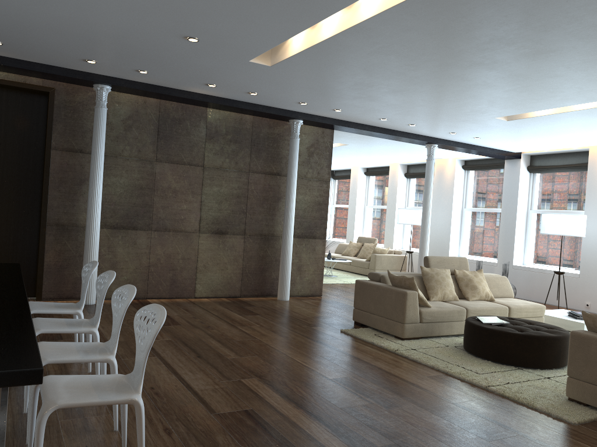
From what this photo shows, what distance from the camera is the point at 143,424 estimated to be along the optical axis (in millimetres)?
2459

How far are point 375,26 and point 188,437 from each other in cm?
345

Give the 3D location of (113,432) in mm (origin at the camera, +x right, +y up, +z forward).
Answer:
(-1089, -1234, 3052)

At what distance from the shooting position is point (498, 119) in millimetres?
7628

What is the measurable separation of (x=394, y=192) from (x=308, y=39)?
9.53 meters

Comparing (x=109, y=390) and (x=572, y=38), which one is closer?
(x=109, y=390)

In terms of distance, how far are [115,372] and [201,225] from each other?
16.0 ft

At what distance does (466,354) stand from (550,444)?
216cm

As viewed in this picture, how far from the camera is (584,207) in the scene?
990cm

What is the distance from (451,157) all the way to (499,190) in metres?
1.31

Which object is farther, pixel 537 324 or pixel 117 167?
pixel 117 167

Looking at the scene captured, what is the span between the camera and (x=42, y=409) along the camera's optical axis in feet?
7.34

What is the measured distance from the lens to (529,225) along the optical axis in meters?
10.9

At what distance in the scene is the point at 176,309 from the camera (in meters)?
6.87

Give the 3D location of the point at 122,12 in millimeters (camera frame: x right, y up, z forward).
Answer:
(-1516, 1817, 4444)

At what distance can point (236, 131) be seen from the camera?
26.4 ft

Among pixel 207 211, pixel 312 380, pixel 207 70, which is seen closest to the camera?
pixel 312 380

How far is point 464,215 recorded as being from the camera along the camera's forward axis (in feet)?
40.7

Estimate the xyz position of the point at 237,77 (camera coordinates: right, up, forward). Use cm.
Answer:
(-74, 178, 629)

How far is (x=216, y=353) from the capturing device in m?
4.90

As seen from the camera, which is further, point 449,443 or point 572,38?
point 572,38

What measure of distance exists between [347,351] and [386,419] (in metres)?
1.76

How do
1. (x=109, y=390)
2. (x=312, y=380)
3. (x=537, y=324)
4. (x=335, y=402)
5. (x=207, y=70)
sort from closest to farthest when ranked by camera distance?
(x=109, y=390), (x=335, y=402), (x=312, y=380), (x=537, y=324), (x=207, y=70)
